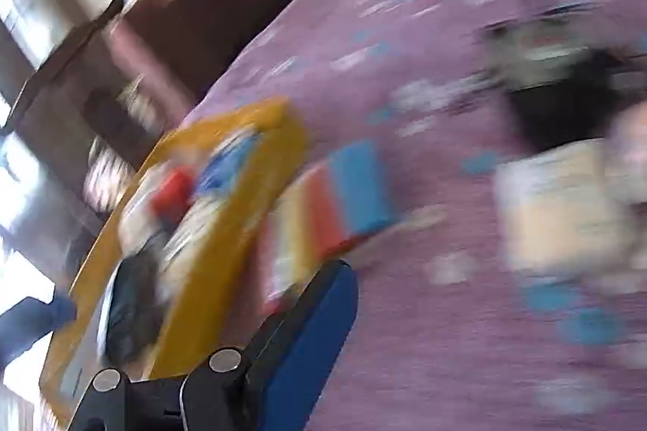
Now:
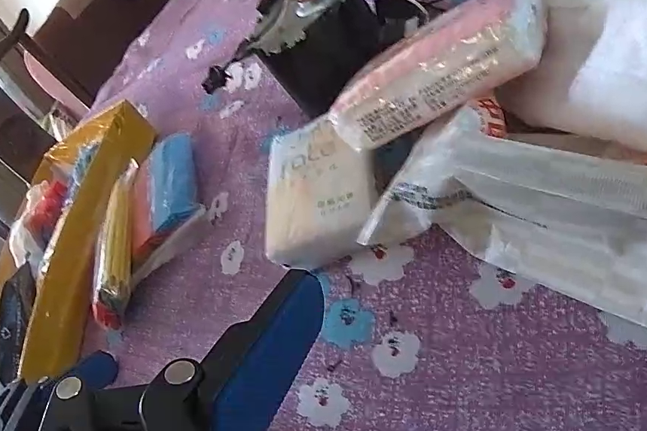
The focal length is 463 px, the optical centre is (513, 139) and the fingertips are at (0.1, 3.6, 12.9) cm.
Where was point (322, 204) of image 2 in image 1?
[582, 227]
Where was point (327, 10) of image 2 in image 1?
[573, 57]
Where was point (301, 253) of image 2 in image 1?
[561, 268]
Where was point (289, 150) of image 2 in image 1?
[529, 176]
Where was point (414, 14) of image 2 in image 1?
[620, 67]
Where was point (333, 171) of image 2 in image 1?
[588, 201]
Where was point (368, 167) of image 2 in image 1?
[631, 200]
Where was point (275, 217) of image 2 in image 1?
[526, 234]
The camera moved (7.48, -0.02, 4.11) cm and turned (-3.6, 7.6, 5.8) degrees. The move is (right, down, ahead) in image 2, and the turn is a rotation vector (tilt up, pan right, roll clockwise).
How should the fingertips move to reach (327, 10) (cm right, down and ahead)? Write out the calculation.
In image 1: (573, 57)
Lens distortion: too large to triangulate
Estimated depth ≈ 18.0 cm
Right of the camera ≈ -7.9 cm
Down from the camera ≈ -5.5 cm
From the fingertips = (right, down, depth) - fingertips = (-7.9, -5.5, 18.0) - (0.1, 3.6, 12.9) = (-8.0, -9.1, 5.1) cm
Between the fingers? no
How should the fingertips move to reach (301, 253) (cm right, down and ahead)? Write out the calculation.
In image 1: (561, 268)
Lens distortion: too large to triangulate
Estimated depth ≈ 15.2 cm
Right of the camera ≈ -7.7 cm
Down from the camera ≈ 4.2 cm
From the fingertips = (right, down, depth) - fingertips = (-7.7, 4.2, 15.2) - (0.1, 3.6, 12.9) = (-7.8, 0.6, 2.3) cm
Between the fingers? no
